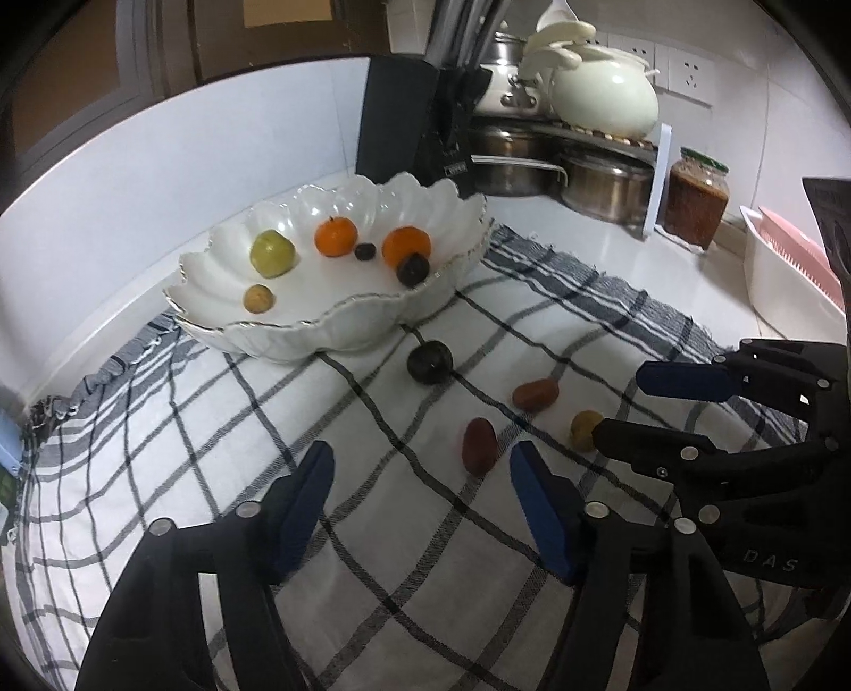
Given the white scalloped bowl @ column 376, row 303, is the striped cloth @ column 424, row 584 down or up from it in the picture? Down
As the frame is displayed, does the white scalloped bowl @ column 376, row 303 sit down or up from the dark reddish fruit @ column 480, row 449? Up
